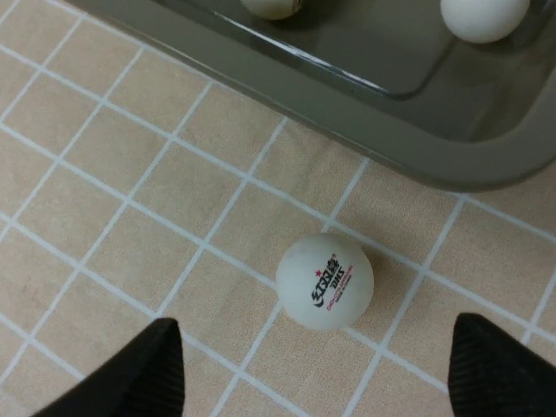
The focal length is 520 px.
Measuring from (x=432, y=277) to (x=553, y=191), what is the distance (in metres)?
0.066

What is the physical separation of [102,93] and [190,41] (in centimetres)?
13.0

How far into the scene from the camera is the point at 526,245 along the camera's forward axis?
22.2 centimetres

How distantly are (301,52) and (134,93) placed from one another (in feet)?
0.304

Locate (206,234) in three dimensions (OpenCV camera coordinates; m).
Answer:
(-0.034, 0.012, 0.249)

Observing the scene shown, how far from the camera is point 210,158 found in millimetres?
265

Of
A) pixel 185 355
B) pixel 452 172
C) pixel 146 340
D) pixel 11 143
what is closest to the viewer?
pixel 146 340

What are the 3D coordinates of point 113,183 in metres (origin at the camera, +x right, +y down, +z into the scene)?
(-0.083, -0.012, 0.268)

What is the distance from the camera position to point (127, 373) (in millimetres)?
89

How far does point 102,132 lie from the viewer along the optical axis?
0.281 m

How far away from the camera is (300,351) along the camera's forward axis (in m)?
0.221

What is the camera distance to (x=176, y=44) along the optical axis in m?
0.180

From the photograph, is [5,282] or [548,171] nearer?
[548,171]

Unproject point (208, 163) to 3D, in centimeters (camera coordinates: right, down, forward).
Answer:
(-3.4, -2.3, 26.4)

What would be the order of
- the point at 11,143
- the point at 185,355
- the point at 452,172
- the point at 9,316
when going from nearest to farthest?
the point at 452,172, the point at 185,355, the point at 9,316, the point at 11,143

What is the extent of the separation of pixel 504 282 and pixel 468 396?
12.7 cm

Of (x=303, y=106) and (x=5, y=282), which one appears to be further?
(x=5, y=282)

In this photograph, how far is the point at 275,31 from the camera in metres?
0.288

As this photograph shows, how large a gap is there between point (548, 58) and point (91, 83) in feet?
0.779

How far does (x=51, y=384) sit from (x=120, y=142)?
4.76 inches

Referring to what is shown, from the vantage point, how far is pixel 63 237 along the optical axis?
0.261 metres

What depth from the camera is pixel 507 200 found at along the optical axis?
0.231 meters

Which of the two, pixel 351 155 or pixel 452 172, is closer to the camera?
pixel 452 172
